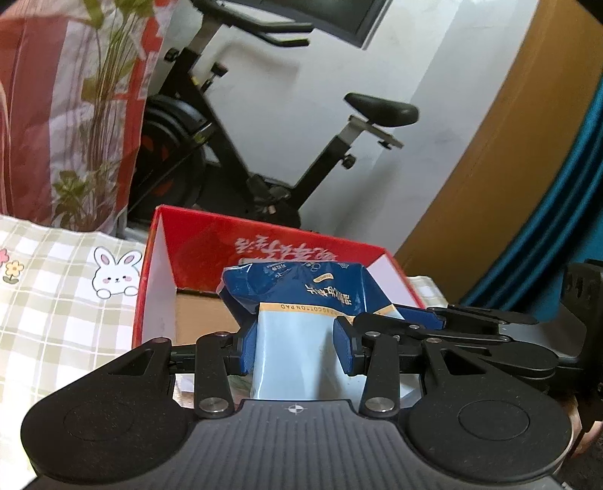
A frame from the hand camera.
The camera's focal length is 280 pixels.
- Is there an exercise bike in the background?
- Yes, there is.
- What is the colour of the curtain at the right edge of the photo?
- Teal blue
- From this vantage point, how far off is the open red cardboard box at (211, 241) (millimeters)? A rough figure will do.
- Approximately 301 millimeters.
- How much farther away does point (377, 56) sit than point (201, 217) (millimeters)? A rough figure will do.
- About 620 millimeters.
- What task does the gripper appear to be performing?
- It appears to be moving a packaged item into or out of a box.
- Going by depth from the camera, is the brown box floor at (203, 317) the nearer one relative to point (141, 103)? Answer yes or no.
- Yes
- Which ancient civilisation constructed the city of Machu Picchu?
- Machu Picchu was constructed by the Inca civilisation.
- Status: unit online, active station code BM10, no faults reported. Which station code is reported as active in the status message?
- BM10
